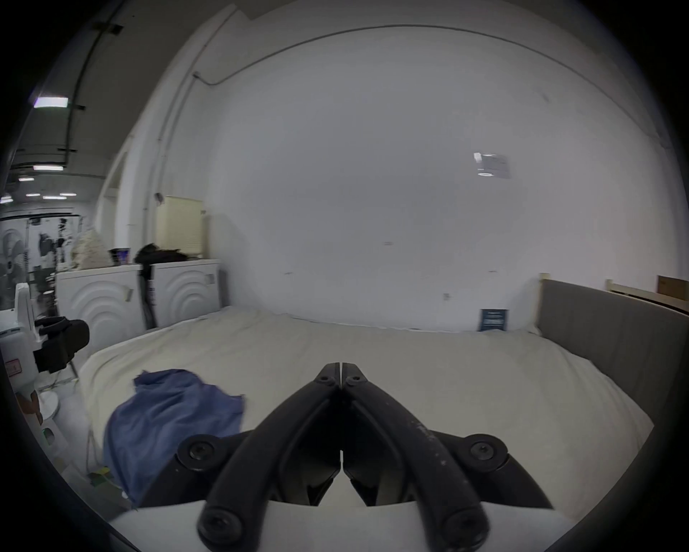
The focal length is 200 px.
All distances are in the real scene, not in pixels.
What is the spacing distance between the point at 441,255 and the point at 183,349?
1318 mm

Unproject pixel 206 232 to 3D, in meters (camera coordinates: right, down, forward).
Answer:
(-1.261, -0.400, 1.558)

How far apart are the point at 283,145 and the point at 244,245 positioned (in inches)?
31.84

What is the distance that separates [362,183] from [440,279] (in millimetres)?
707

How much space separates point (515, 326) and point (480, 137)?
116.4 cm

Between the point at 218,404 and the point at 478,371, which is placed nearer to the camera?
the point at 218,404

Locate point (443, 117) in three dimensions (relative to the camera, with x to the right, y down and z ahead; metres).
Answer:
(0.619, -0.999, 0.924)

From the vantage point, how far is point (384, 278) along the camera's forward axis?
113.8cm

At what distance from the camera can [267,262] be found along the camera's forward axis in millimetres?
1369

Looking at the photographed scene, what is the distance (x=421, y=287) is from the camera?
3.547 feet

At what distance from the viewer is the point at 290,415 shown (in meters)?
0.06

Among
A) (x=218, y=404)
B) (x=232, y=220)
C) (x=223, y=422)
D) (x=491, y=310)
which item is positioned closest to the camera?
(x=223, y=422)

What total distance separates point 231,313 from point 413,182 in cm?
134.9

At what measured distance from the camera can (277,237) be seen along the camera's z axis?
4.347ft

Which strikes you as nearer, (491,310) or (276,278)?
(491,310)

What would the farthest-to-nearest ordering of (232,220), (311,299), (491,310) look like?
(232,220) → (311,299) → (491,310)

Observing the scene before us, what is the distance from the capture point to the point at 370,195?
1.12 metres

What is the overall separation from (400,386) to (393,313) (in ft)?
2.06

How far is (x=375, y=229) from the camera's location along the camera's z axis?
1.13 metres

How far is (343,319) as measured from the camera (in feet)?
4.03

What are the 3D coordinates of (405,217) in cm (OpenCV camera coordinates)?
(34.0, -33.0, 107.4)

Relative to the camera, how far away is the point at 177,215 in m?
1.16

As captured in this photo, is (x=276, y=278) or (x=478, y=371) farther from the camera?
(x=276, y=278)
